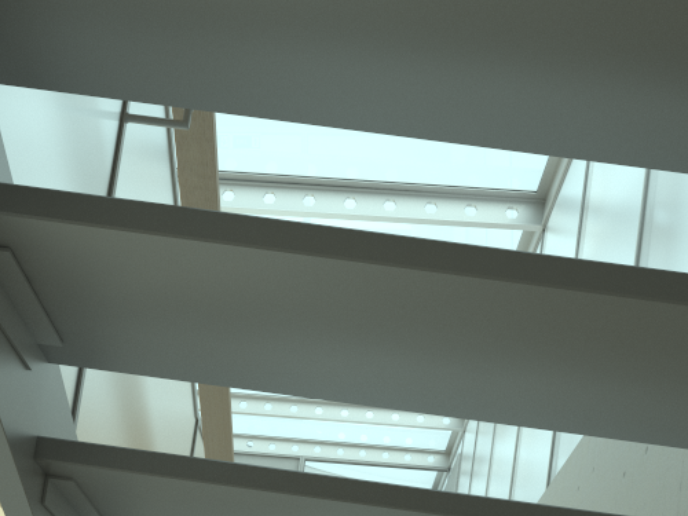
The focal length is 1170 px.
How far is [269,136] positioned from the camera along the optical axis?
8896mm

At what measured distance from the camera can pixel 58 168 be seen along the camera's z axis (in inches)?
78.8

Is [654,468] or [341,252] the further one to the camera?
[654,468]

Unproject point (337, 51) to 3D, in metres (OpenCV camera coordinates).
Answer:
(-0.01, -0.20, 1.40)

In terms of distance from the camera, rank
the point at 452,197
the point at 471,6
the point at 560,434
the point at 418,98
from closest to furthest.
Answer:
the point at 471,6 < the point at 418,98 < the point at 560,434 < the point at 452,197

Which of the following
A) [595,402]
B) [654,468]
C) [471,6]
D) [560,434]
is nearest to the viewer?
[471,6]

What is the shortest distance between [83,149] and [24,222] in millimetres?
671

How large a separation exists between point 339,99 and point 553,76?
24cm

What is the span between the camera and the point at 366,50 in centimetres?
139

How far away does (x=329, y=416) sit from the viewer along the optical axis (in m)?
14.1

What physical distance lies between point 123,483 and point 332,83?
0.78 metres

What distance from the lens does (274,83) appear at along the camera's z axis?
147 cm

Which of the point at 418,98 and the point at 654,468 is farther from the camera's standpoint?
the point at 654,468

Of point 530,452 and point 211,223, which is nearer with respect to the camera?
point 211,223

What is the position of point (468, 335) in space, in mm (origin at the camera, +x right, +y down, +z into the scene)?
(163, 97, 1599)

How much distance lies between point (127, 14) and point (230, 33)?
11 centimetres

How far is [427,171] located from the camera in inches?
362

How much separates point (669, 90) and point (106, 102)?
1190 millimetres

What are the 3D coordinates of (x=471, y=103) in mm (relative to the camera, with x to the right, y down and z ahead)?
(140, -158, 1449)

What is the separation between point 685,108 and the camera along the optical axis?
1401 mm

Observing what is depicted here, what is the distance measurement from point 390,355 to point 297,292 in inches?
8.1

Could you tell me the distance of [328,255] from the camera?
1462mm

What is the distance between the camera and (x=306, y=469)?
1553cm
